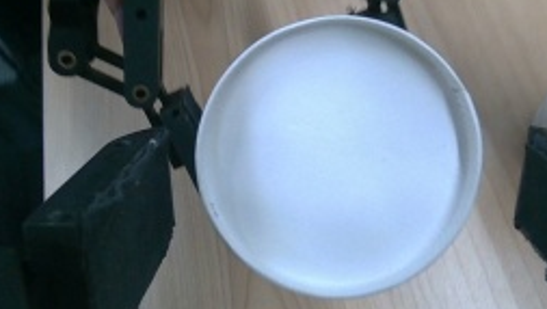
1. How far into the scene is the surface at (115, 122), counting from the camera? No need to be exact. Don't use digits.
twenty-seven centimetres
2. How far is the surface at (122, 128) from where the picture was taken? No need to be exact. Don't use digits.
twenty-six centimetres
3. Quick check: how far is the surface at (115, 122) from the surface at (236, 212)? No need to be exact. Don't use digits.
seventeen centimetres
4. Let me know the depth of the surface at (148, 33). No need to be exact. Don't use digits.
fourteen centimetres
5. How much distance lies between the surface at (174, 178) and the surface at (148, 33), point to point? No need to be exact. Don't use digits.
twelve centimetres
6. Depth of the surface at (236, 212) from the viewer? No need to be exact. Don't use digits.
twelve centimetres
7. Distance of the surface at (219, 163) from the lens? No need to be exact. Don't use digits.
twelve centimetres
